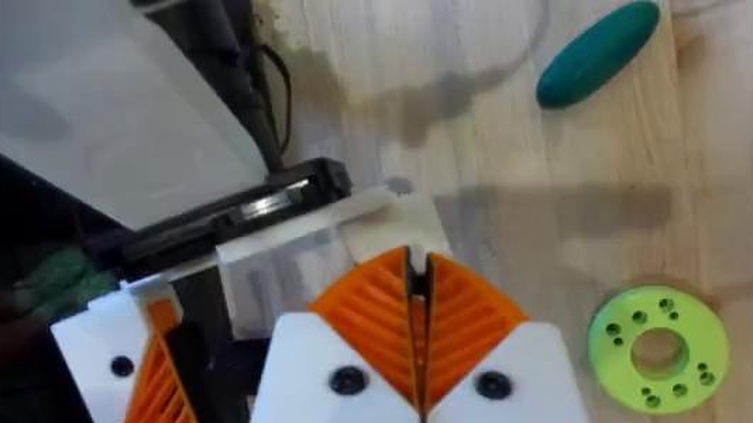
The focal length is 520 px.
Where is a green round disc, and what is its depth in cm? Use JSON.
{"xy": [666, 389], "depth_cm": 35.2}
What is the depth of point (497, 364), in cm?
13.1
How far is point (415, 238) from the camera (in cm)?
20.6
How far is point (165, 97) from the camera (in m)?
0.15
